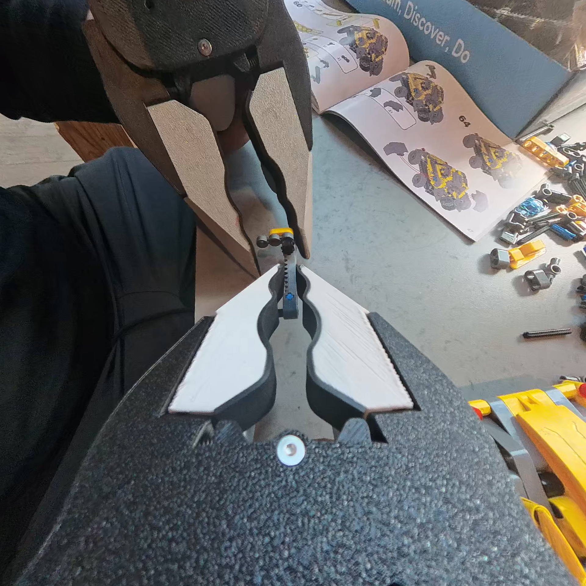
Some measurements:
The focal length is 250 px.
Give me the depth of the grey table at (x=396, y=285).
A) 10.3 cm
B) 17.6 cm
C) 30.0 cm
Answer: B
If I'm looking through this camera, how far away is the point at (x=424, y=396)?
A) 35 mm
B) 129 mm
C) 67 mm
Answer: C
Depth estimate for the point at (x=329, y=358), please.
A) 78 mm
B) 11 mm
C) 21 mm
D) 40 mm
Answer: A
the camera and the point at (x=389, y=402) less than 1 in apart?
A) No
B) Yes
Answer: A
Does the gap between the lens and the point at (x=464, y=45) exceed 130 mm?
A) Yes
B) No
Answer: A
